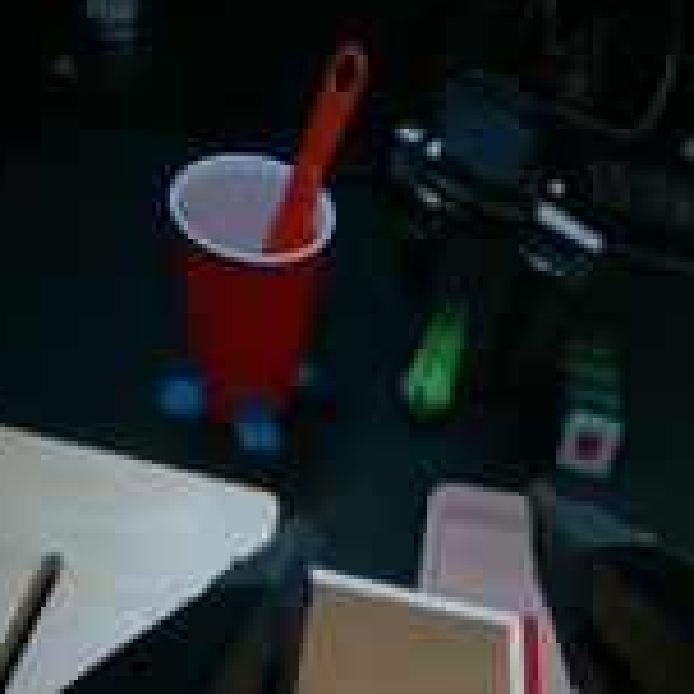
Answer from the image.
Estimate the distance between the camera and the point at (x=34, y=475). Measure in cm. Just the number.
26.1
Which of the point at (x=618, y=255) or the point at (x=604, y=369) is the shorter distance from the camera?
point at (x=604, y=369)
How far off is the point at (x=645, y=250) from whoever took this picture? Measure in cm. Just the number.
67.5
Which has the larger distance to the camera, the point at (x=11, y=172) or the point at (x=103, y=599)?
point at (x=11, y=172)
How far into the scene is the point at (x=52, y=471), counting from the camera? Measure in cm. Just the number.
26.3
